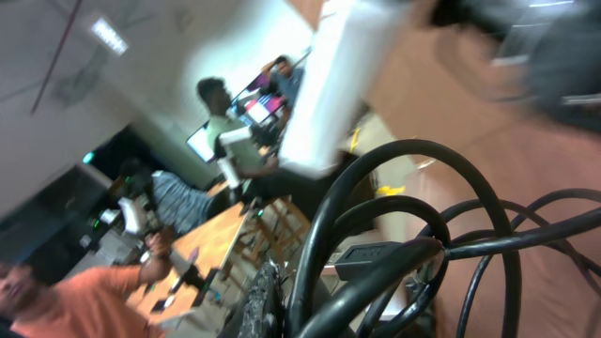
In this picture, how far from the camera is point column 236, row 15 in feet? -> 13.8ft.
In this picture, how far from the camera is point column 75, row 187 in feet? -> 13.8ft.
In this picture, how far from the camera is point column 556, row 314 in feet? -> 1.5ft.
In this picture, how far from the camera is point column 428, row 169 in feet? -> 3.1ft.
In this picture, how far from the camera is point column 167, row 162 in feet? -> 16.4ft.
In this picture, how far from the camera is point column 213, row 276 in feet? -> 5.2ft.
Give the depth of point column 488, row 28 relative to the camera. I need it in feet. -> 0.7ft.
